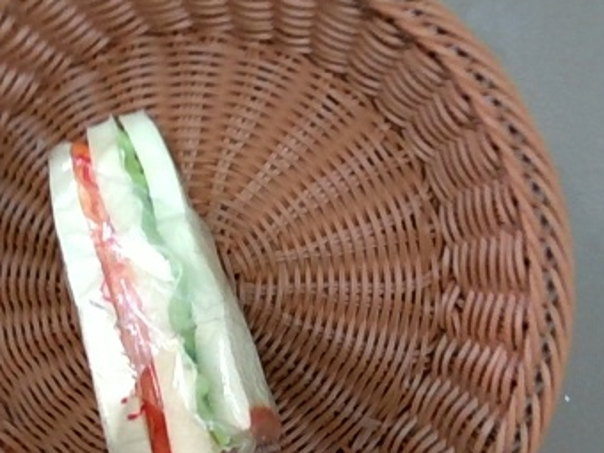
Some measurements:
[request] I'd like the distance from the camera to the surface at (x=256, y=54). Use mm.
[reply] roughly 300 mm
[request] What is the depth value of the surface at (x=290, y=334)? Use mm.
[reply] roughly 310 mm
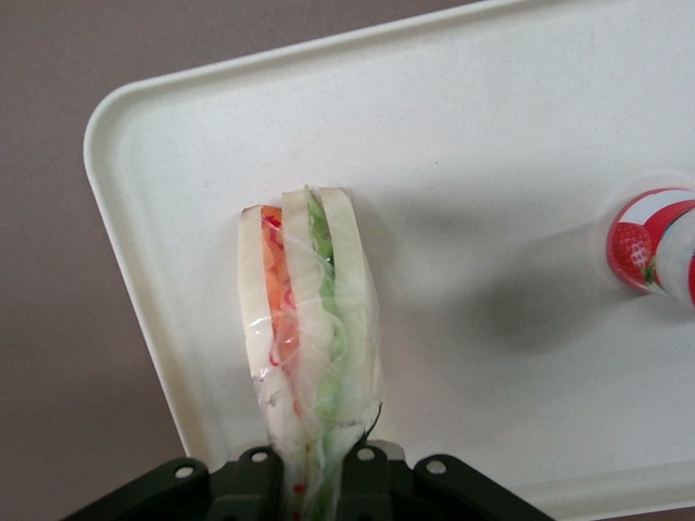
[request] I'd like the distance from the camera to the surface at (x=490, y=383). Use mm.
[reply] roughly 223 mm
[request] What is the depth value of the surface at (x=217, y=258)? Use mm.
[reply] roughly 209 mm
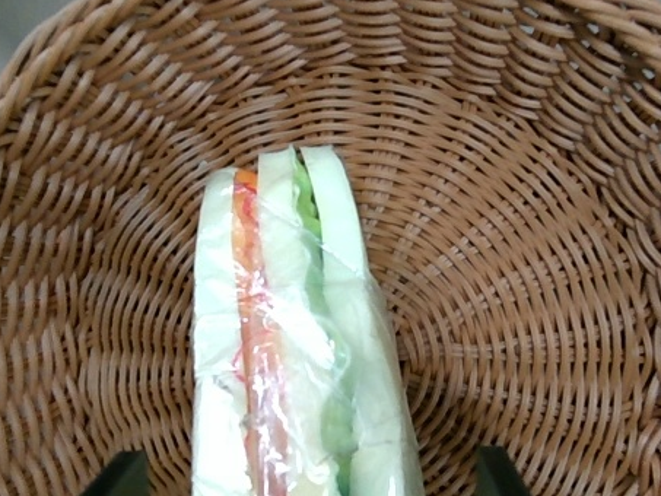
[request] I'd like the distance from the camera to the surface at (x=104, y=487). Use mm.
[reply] roughly 126 mm
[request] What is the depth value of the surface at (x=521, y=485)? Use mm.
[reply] roughly 123 mm
